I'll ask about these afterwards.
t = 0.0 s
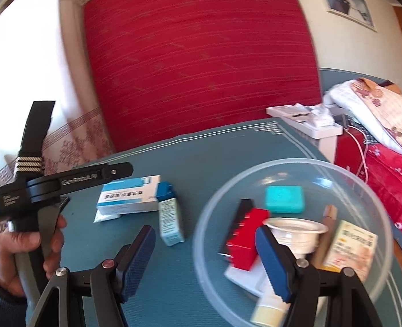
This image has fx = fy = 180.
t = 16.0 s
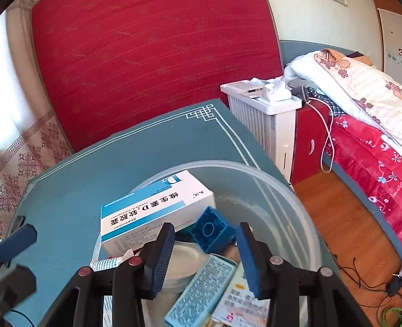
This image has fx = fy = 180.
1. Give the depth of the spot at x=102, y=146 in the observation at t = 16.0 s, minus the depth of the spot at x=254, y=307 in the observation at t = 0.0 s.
32.4 centimeters
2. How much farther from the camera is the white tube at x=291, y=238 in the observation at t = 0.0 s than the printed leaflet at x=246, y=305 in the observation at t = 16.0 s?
5.3 centimeters
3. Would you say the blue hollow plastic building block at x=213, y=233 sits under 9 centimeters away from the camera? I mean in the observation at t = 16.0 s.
no
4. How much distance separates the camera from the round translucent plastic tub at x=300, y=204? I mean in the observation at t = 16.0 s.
13.9 centimeters
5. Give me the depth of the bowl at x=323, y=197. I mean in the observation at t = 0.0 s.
19.7 centimeters
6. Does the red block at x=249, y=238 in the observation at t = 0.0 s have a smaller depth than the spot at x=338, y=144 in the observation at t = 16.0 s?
yes
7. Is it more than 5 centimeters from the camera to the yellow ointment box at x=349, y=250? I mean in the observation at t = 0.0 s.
yes
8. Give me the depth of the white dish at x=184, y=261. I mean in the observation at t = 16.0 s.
13.1 centimeters
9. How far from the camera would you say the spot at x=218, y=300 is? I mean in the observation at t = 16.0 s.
9.3 centimeters
